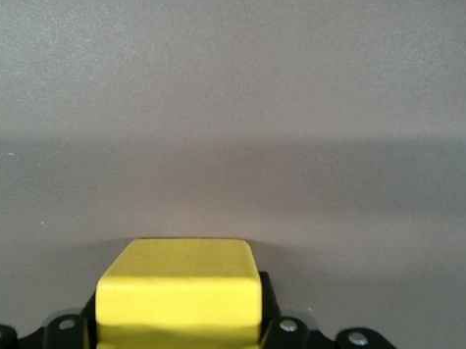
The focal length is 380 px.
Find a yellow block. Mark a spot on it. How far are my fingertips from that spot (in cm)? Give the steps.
Where the fingertips would meet: pixel (190, 292), depth ≈ 16.4 cm
Yellow block: pixel (179, 300), depth ≈ 10.9 cm
Forward = object depth - fingertip depth = 10.9 - 16.4 = -5.5 cm
Right of the fingertips ≈ 0.0 cm
Down from the fingertips ≈ -1.8 cm
Straight-line distance = √(forward² + right² + down²) = √((-5.5)² + 0.0² + (-1.8)²) = 5.8 cm
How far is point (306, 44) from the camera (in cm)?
14.7
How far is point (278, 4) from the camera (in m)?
0.145
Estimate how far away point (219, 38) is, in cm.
14.8
